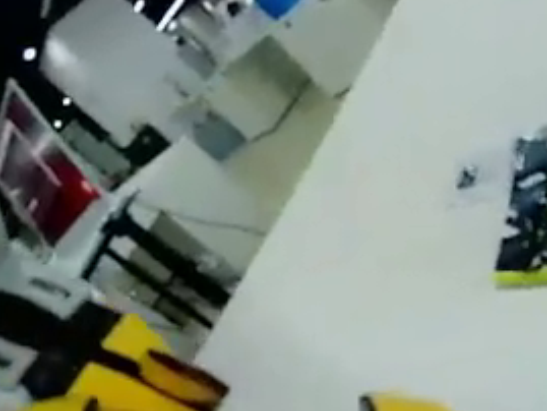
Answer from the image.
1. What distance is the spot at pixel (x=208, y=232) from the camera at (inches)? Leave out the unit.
81.9
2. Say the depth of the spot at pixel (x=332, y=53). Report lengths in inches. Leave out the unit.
111.6
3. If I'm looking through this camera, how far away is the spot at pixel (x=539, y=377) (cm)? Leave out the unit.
19.4
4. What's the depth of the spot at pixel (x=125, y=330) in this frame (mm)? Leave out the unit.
172
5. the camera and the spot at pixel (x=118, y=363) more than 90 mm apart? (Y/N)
Y
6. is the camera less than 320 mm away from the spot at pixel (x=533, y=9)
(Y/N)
N
